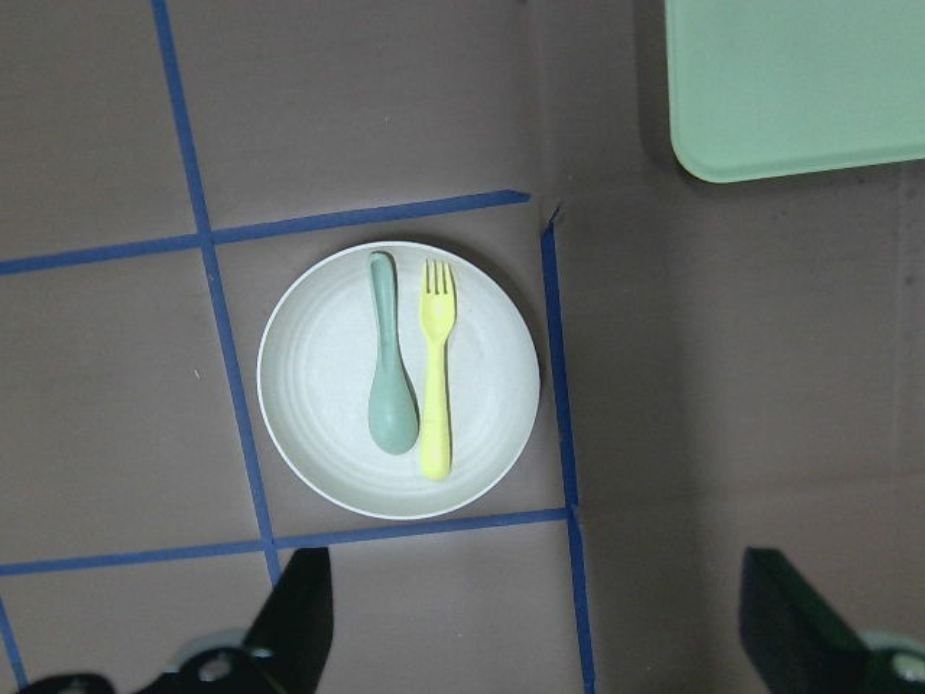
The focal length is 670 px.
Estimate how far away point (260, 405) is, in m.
0.525
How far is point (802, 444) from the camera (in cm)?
50.2
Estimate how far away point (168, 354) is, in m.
0.518
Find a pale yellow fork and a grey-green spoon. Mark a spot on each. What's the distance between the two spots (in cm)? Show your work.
Pale yellow fork: at (434, 386), depth ≈ 49.9 cm
Grey-green spoon: at (389, 386), depth ≈ 50.1 cm
Offset across the image ≈ 3.4 cm
Depth offset = 50.1 - 49.9 = 0.2 cm
Straight-line distance = sqrt(offset across the image^2 + depth offset^2) = sqrt(3.4^2 + 0.2^2) = 3.4 cm
